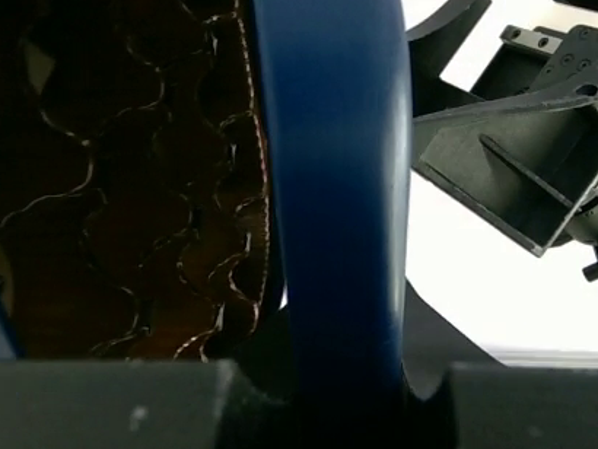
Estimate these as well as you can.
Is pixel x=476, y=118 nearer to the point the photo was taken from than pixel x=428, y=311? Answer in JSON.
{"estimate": false}

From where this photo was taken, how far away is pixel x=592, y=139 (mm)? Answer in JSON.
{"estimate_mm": 218}

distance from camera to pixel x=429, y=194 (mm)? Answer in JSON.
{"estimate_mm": 779}

